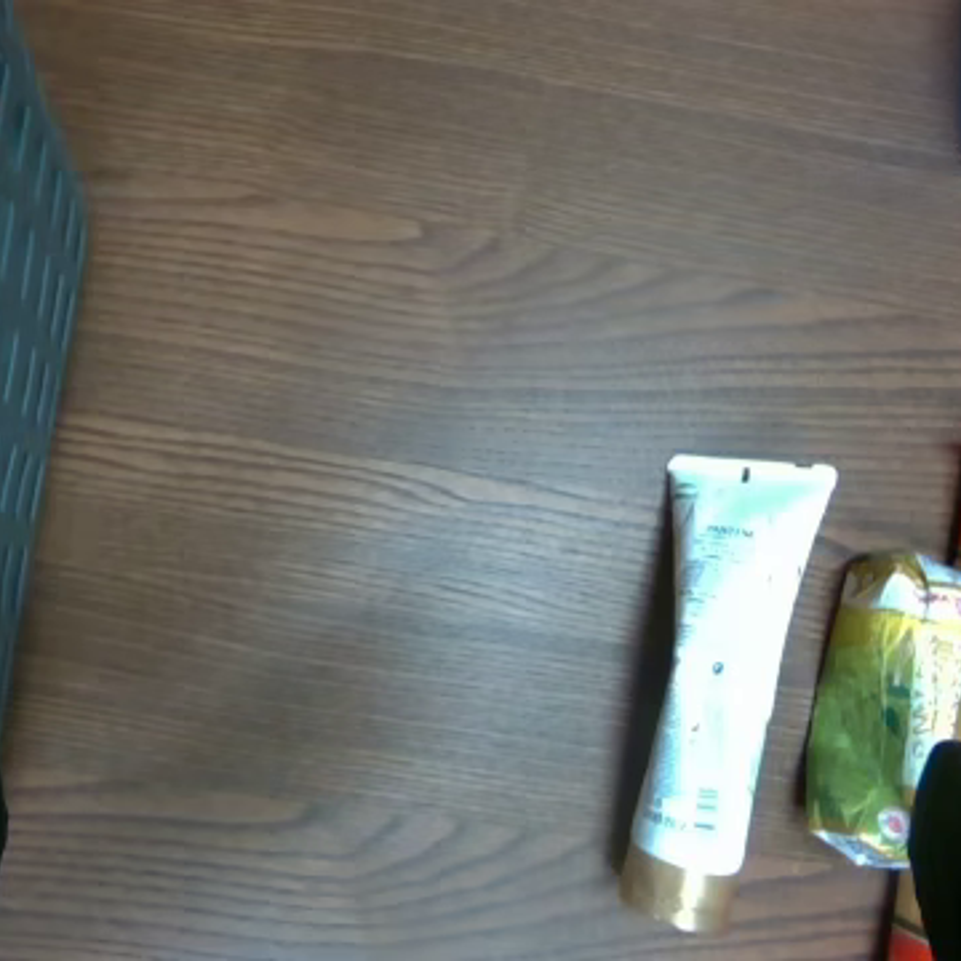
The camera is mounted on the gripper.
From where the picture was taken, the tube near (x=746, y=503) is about 39.7 cm away.
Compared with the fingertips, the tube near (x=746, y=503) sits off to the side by 13.8 cm right.
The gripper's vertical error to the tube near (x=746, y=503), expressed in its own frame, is 11.1 cm down.
